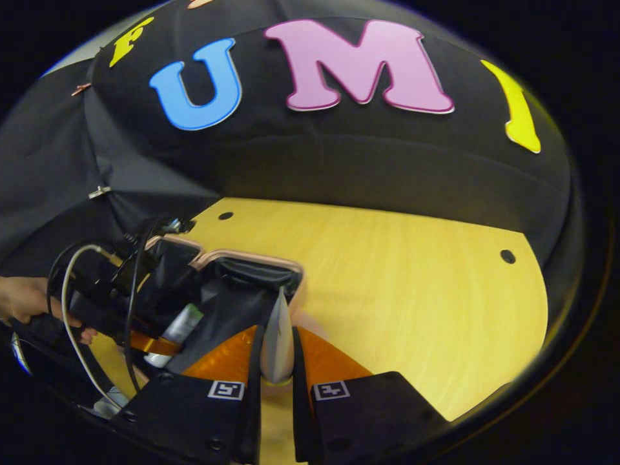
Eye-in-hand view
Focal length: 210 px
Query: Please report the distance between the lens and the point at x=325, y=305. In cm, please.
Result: Its depth is about 33.6 cm.
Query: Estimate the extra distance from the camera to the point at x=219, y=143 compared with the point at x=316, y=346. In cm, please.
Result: Looks like 39.3 cm.
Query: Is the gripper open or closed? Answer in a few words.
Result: Closed or nearly closed.
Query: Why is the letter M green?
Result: The letter M is actually pink, not green.
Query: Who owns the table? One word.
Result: Unknown.
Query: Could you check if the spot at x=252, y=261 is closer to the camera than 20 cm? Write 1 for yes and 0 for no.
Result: 0
